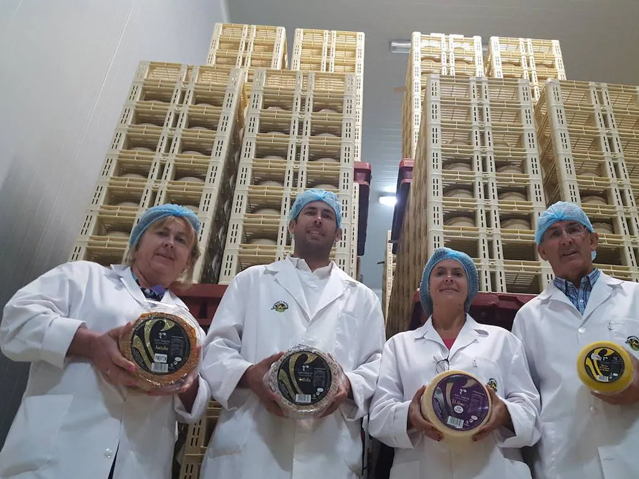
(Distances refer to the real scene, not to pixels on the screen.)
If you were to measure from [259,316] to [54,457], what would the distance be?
1201 mm

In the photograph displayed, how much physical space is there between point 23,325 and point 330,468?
1628 millimetres

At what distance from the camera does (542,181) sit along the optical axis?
494 centimetres

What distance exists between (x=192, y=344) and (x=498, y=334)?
1.76m

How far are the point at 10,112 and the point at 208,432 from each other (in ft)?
9.31

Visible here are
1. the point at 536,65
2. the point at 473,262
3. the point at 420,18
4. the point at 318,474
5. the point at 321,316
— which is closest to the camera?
the point at 318,474

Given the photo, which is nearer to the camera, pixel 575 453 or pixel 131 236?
pixel 575 453

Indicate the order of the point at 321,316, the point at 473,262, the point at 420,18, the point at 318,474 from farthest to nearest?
the point at 420,18 → the point at 473,262 → the point at 321,316 → the point at 318,474

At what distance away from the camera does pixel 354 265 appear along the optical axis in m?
4.24

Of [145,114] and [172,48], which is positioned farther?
[172,48]

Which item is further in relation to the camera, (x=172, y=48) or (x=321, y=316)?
(x=172, y=48)

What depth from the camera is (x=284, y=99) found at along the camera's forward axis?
5312 mm

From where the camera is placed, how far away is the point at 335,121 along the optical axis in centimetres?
509

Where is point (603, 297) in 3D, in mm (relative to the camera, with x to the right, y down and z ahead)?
(1677, 344, 3203)

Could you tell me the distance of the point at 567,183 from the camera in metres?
4.49

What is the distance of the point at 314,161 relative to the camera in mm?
4813

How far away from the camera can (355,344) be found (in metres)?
3.16

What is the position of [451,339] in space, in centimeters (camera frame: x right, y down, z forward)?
(80, 61, 330)

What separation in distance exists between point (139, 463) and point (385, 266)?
23.1 feet

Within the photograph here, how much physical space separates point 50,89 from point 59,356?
121 inches

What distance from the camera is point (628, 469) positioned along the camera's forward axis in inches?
104

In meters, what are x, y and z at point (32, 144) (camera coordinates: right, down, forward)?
(-2.34, -0.78, 4.60)

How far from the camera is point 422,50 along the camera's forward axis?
25.1 feet
